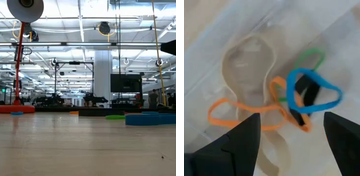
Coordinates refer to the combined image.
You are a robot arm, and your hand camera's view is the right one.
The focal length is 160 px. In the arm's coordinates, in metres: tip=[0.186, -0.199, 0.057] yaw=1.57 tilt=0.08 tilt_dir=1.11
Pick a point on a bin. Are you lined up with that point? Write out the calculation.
Bin: pixel (192, 73)
Going straight down, the gripper lands at: (283, 89)
Offset right in the picture ~ -0.093 m
Offset up in the picture ~ 0.015 m
Picture right, in the arm's axes = (cos(yaw), sin(yaw)) = (cos(1.57), sin(1.57)) = (0.001, 1.000)
Picture up, in the arm's axes = (-sin(yaw), cos(yaw)) = (-1.000, 0.001)
Move = offset right * picture right + offset up * picture up = -0.093 * (0.001, 1.000) + 0.015 * (-1.000, 0.001) = (-0.015, -0.093) m
New position = tip + move = (0.186, -0.199) + (-0.015, -0.093) = (0.171, -0.292) m
Distance to move = sqrt((-0.015)**2 + (-0.093)**2) = 0.094 m
Lined up (within 0.02 m)? 0.094 >= 0.02, so no
